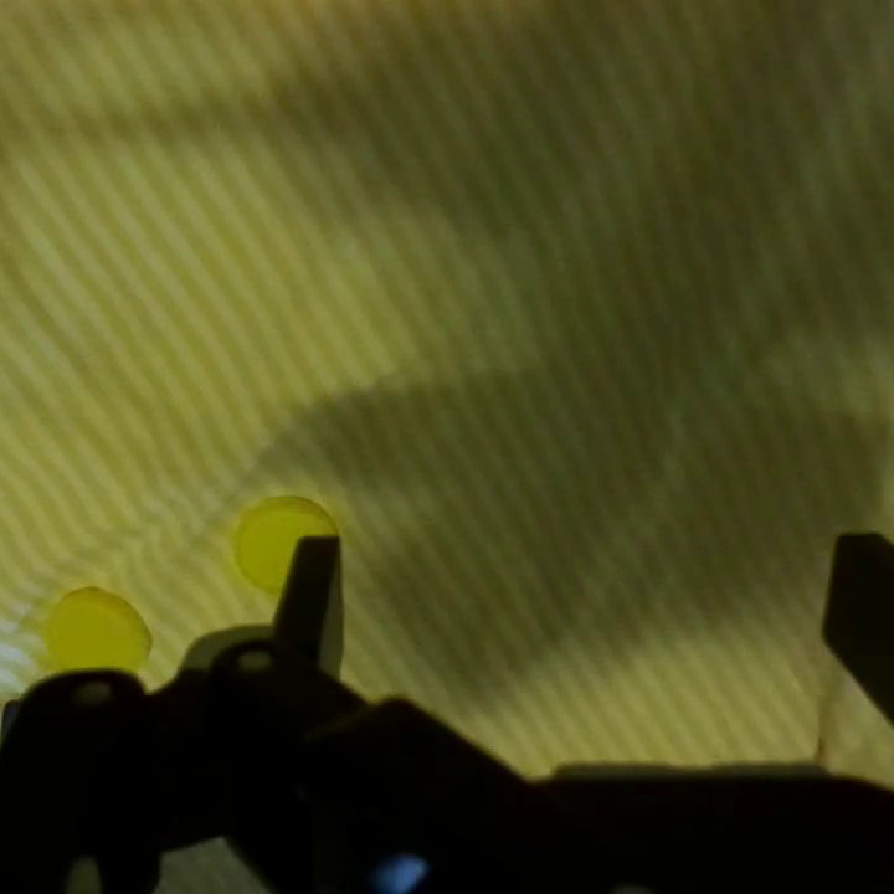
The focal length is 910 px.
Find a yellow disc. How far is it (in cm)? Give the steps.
Pixel: (263, 550)
Opposite edges: (242, 574), (311, 500)
Size in pixels = sqrt((311 - 242)^2 + (574 - 500)^2) = 101 px
True size: about 3.2 cm
Depth = focal length * true size / size in pixels = 910 * 3.2 / 101 = 28.8 cm
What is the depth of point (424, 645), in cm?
29.0
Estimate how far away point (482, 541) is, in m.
0.277
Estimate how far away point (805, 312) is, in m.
0.238
